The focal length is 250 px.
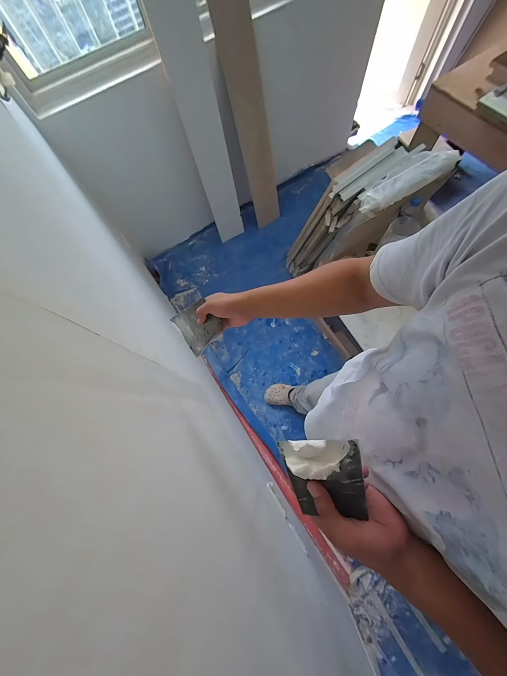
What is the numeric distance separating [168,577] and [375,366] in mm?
418

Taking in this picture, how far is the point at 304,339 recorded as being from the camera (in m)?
1.556

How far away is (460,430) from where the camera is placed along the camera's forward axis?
0.762 feet

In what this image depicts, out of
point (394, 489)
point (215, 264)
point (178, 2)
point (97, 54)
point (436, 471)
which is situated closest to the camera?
point (436, 471)

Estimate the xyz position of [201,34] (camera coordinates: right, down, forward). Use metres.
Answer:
(-0.204, -1.194, 0.993)

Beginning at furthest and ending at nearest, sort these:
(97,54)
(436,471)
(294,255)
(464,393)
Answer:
(294,255) > (97,54) > (436,471) > (464,393)

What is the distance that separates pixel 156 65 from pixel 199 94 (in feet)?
0.658

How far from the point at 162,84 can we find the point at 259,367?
140.4 cm

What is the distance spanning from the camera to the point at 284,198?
1.897 metres

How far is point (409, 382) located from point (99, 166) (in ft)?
5.707

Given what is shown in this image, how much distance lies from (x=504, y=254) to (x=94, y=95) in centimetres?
156.6

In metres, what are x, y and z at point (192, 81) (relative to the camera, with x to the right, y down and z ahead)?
(-0.262, -1.106, 1.088)

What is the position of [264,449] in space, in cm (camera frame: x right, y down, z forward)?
(6.2, 60.6, 137.1)

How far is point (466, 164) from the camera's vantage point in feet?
5.976

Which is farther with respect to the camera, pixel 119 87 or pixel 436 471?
pixel 119 87

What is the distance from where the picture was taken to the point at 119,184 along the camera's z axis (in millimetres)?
1470

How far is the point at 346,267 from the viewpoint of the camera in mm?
419

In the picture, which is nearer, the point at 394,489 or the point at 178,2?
the point at 394,489

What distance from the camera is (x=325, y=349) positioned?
1.531 meters

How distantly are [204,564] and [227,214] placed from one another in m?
1.787

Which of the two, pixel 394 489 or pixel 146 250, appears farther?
pixel 146 250

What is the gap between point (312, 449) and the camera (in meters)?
0.293

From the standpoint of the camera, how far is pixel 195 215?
1783 mm
